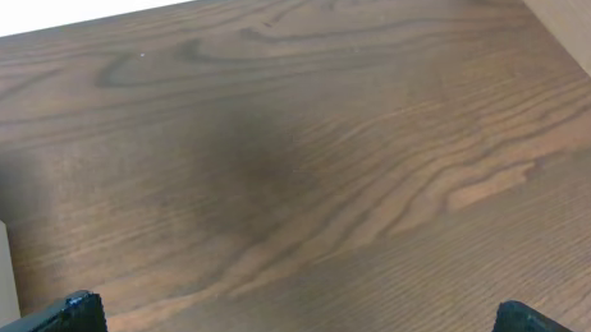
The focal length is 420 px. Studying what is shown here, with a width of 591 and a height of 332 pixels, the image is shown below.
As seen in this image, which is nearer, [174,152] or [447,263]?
[447,263]

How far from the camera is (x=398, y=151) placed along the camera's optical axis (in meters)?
0.432

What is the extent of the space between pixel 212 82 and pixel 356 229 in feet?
0.711

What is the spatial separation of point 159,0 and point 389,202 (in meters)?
0.347

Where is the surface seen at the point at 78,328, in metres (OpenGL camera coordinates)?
(-0.046, -0.035, -0.087)

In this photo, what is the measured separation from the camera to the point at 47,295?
32.6cm

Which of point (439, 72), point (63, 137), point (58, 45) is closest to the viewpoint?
point (63, 137)

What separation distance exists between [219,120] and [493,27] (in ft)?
1.252

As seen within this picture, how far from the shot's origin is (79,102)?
0.417 m

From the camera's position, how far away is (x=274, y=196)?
15.37 inches

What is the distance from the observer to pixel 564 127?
47.4 centimetres

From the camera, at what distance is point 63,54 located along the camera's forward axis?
0.443 m

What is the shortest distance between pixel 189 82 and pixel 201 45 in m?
0.054

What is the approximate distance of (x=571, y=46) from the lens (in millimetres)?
535

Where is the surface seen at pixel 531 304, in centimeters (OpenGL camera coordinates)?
(21.2, -12.5, -36.7)

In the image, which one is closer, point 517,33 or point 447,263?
point 447,263

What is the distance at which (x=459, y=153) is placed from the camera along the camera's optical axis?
43.9cm

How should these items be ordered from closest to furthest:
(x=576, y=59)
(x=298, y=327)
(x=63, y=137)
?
(x=298, y=327) → (x=63, y=137) → (x=576, y=59)

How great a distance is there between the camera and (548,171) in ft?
1.447

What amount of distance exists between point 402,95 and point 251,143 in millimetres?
182

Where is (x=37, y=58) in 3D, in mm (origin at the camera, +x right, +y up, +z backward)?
(-271, 114, -437)

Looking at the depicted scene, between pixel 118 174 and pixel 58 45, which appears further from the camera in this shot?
pixel 58 45

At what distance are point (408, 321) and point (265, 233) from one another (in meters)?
0.144
